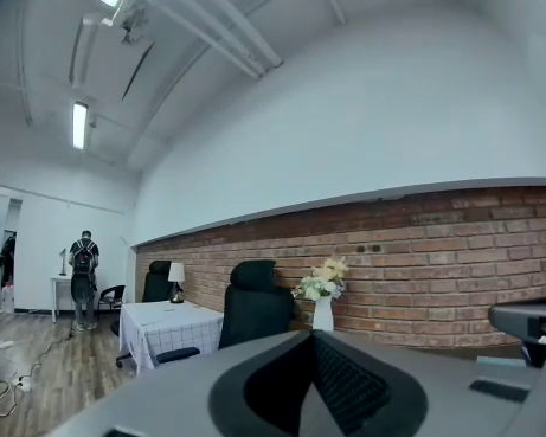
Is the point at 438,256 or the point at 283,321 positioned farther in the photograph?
the point at 283,321

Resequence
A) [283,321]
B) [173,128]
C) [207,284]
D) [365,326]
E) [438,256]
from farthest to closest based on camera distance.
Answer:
[173,128] → [207,284] → [283,321] → [365,326] → [438,256]

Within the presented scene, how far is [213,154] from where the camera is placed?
1595 millimetres

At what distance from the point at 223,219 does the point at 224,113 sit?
1162 mm

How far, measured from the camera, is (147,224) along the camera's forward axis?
2.663 m

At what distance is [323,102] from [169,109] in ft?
7.739

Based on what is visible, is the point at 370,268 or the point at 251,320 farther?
the point at 251,320

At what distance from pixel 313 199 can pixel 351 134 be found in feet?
1.206

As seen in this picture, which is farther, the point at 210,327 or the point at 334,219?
the point at 210,327

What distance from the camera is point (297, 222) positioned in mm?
1019

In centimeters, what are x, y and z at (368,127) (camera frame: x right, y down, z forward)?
(42.4, -44.2, 72.5)

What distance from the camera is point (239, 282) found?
40.54 inches

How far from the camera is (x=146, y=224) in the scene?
107.18 inches

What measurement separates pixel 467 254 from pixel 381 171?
19.78 inches

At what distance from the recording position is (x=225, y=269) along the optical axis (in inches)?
53.27

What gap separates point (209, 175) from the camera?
61.03 inches

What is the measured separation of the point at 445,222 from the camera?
53.5cm

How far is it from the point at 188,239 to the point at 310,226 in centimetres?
143.1

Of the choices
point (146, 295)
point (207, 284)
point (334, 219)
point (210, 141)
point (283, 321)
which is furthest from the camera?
point (146, 295)

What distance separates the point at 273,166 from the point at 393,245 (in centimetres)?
77.9

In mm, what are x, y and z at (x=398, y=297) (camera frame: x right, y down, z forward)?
(522, 329, 585)

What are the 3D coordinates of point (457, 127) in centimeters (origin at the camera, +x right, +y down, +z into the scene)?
(71.8, -41.7, 46.6)

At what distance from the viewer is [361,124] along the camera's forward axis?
29.61 inches
